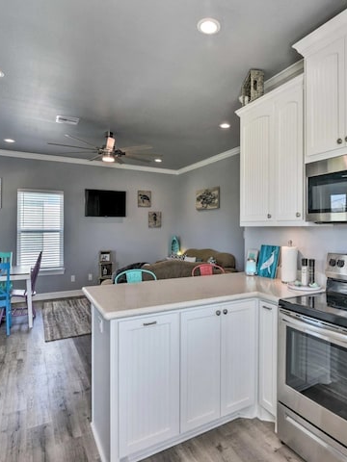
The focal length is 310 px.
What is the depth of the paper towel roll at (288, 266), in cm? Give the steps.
Edge pixels: (289, 246), (289, 283)
True size ~ 30.7 cm
Size in pixels = 283 - 246 = 37 px
Depth = focal length * true size / size in pixels = 310 * 30.7 / 37 = 257.2 cm
